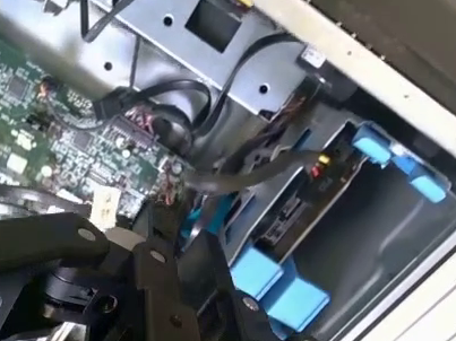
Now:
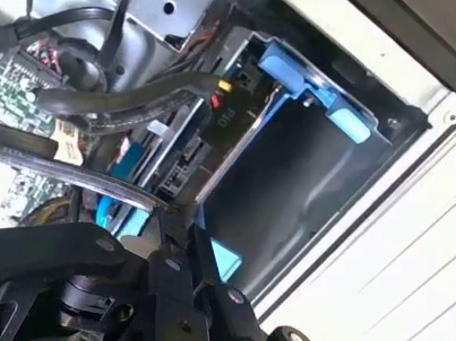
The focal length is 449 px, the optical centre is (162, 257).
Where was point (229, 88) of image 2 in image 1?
[328, 162]
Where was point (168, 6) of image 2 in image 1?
[262, 87]
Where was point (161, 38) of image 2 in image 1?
[255, 112]
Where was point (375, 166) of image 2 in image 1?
[447, 220]
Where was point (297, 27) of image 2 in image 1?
[383, 113]
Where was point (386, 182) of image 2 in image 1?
out of view
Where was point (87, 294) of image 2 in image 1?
moved
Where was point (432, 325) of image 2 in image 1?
out of view
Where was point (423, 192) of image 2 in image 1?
out of view
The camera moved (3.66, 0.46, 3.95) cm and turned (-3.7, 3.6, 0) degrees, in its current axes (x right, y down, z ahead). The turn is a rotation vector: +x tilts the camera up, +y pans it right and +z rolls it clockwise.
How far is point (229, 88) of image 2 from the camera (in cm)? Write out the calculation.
Same point in image 1: (328, 162)
Lens distortion: small
Corrected for the turn = (328, 162) rotated by (3.7, -3.6, 0) degrees = (299, 134)
Disparity in x = 299 - 229 = 70 px
Pixels from centre = 299 - 162 = 137 px
Depth = (focal length * move right - pixels from centre * move ahead) / disparity = (449 * 3.66 - 137 * 3.95) / 70 = (1643.34 - 541.15) / 70 = 1102.19 / 70 = 15.7 cm
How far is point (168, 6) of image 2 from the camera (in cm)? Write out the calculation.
Same point in image 1: (262, 87)
Lens distortion: small
Corrected for the turn = (262, 87) rotated by (3.7, -3.6, 0) degrees = (235, 55)
Disparity in x = 235 - 168 = 67 px
Pixels from centre = 235 - 162 = 73 px
Depth = (focal length * move right - pixels from centre * move ahead) / disparity = (449 * 3.66 - 73 * 3.95) / 67 = (1643.34 - 288.35) / 67 = 1354.99 / 67 = 20.2 cm
